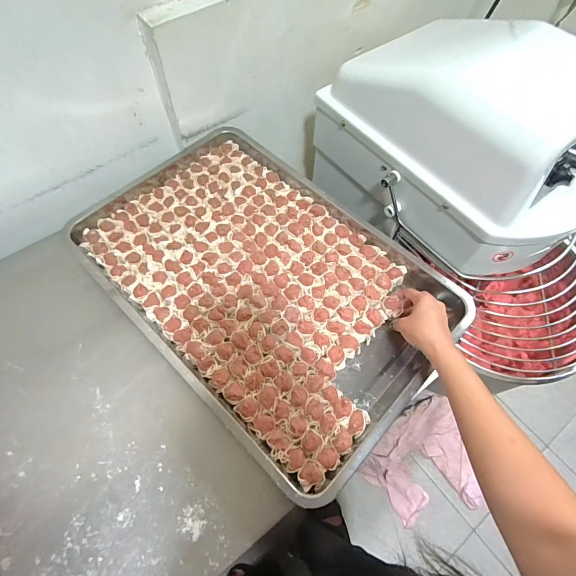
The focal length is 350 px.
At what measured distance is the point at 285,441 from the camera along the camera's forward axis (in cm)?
46.5

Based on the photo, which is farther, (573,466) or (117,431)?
(573,466)

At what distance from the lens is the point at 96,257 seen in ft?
1.918

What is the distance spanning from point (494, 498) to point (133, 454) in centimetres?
43.4

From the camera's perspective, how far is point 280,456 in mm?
457

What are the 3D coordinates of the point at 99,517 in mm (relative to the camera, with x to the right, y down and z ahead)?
(-238, 291, 448)

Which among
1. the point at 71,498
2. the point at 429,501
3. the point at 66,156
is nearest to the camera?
the point at 71,498

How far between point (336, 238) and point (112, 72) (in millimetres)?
462

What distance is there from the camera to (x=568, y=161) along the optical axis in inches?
20.92

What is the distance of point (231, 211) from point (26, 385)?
0.415m

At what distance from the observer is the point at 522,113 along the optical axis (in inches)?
20.12

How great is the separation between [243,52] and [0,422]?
711 mm

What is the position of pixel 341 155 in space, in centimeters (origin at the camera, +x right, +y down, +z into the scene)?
(11.6, -28.7, 76.7)

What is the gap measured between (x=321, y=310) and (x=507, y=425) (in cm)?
27.4

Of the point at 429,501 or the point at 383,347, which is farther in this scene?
the point at 429,501

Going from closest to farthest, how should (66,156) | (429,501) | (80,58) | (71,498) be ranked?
(71,498)
(80,58)
(66,156)
(429,501)

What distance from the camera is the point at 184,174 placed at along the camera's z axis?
2.213 feet

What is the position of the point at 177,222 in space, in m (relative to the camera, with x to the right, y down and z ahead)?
(-0.196, -0.116, 0.627)

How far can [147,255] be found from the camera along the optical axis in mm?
592

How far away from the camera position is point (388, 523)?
112.0cm

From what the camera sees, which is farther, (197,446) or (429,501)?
(429,501)

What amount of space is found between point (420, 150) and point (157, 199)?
478mm

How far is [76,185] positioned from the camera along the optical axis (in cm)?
65.4
